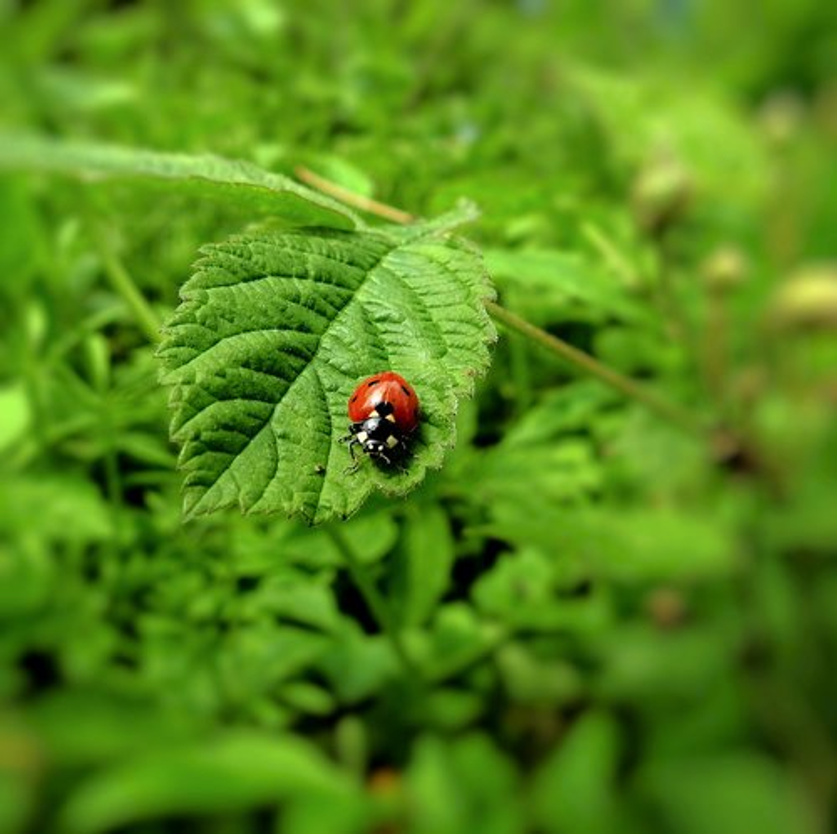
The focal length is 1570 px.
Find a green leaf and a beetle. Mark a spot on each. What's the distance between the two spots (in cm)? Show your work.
Green leaf: pixel (312, 362), depth ≈ 11.8 cm
Beetle: pixel (382, 416), depth ≈ 11.2 cm
Gap across the image ≈ 0.7 cm
Depth gap = 11.8 - 11.2 = 0.6 cm
Total distance = √(gap across the image² + depth gap²) = √(0.7² + 0.6²) = 0.9 cm
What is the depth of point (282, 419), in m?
0.113
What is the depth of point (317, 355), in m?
0.118
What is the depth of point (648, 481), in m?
0.172
